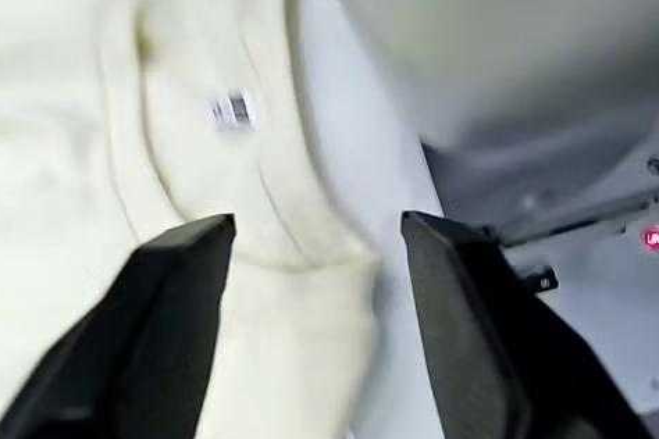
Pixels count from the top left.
what depth is the fabric at x=156, y=35 at

180 millimetres

Say the depth of the small white label at x=232, y=111.

161 millimetres

I'm about to grab the small white label at x=232, y=111. How wide is it?

16 millimetres

